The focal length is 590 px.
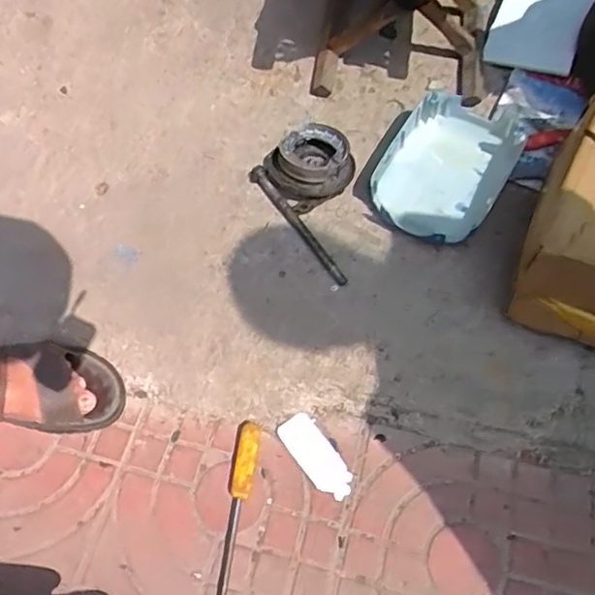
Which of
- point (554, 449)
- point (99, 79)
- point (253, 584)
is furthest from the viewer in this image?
point (99, 79)

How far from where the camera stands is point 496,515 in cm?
74.6

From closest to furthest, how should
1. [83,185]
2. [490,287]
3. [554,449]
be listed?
1. [554,449]
2. [490,287]
3. [83,185]

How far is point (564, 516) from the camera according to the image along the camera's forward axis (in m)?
0.752

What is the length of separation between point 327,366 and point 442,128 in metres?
0.462

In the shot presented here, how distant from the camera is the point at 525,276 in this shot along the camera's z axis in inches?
29.56

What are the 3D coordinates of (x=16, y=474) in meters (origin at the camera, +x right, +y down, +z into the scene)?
(-0.366, 0.231, 0.773)

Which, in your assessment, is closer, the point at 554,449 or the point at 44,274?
the point at 554,449

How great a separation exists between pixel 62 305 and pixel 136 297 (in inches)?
4.08

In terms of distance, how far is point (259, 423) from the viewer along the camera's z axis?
0.799 meters

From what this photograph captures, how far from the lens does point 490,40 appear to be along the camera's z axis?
102.2 cm

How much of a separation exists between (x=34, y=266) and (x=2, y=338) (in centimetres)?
11.6

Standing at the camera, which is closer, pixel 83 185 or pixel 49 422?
pixel 49 422

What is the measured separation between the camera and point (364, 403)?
80.9cm

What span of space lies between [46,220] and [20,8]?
0.508 m

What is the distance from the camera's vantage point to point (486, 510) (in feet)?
2.456

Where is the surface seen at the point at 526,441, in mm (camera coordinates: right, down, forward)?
(302, 190, 780)

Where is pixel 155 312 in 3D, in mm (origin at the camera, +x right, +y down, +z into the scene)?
(-204, 22, 850)

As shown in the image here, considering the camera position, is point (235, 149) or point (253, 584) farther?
point (235, 149)

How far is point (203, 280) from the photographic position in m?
0.852

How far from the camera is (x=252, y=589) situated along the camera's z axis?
0.708 m

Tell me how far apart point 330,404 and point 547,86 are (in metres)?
0.679

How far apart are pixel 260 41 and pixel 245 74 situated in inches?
4.59
